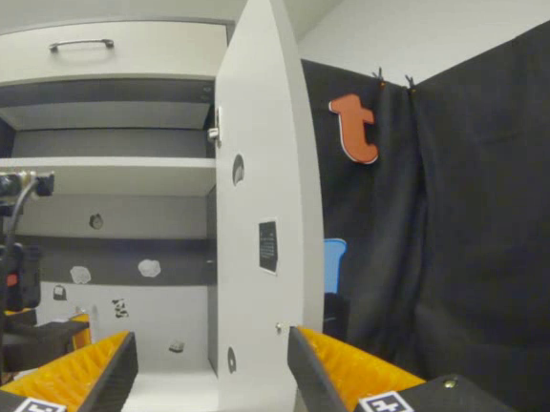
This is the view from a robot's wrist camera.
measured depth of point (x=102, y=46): 412 millimetres
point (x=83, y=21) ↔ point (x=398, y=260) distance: 1108 millimetres
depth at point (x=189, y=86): 472 millimetres
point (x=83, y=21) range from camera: 409 millimetres
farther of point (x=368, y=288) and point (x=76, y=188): point (x=368, y=288)
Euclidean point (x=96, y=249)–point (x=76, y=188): 179 millimetres
